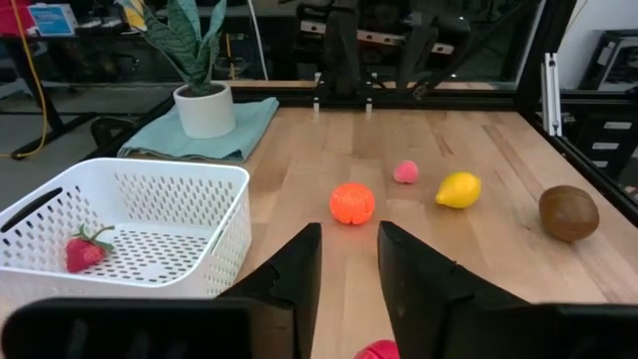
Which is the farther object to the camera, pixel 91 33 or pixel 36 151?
pixel 36 151

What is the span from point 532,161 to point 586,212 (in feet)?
0.600

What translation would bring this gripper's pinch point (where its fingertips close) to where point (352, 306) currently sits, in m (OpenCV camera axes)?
(0.017, 0.091, 0.178)

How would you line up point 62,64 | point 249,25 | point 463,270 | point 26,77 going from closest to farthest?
point 463,270 < point 249,25 < point 26,77 < point 62,64

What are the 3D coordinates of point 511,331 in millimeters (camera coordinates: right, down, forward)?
(25, 19, 42)

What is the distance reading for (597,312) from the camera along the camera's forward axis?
35 millimetres

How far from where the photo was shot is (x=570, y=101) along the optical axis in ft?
2.069

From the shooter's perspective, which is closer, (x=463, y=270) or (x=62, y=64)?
(x=463, y=270)

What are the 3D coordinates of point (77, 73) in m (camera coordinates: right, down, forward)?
(-2.547, -1.141, 3.323)

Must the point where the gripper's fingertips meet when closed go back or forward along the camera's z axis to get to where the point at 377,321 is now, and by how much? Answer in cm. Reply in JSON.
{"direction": "forward", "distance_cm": 16.4}

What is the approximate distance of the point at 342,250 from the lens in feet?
1.129

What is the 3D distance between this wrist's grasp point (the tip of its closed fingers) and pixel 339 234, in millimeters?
258

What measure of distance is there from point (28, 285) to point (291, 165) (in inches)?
12.86

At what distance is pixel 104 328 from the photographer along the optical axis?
0.116ft

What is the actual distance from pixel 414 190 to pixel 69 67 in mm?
4119

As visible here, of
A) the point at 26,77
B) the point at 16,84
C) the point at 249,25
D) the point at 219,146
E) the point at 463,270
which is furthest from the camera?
the point at 16,84

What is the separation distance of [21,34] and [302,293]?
2629 mm

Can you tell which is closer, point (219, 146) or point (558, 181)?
point (558, 181)

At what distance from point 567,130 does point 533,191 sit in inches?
13.08

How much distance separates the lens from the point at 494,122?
23.83 inches

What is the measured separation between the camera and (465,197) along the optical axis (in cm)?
37.6

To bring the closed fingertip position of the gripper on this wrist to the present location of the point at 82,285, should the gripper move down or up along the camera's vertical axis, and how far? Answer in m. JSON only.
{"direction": "down", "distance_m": 0.051}

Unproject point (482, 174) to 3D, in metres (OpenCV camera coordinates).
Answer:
(0.231, -0.013, 0.462)

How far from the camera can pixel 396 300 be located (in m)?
0.085

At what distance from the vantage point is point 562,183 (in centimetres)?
44.1

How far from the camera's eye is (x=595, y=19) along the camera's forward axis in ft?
8.876

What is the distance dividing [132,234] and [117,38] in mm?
1954
